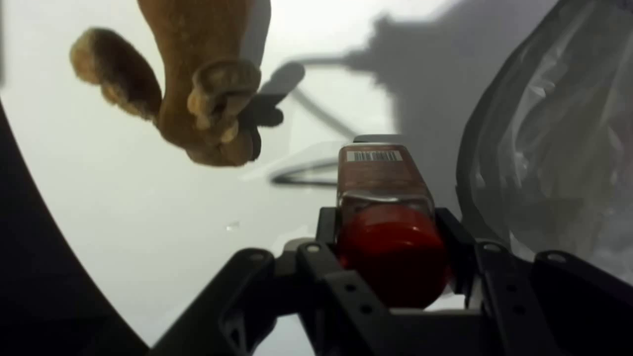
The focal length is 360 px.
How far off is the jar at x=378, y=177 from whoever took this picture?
Somewhere near 6.9 in.
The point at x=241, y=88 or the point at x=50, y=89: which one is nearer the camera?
the point at x=241, y=88
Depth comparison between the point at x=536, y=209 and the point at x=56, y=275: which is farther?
I'd go with the point at x=56, y=275.
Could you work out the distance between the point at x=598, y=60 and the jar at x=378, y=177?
Estimated: 5.0 in.
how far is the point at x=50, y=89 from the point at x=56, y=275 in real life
59.4 in
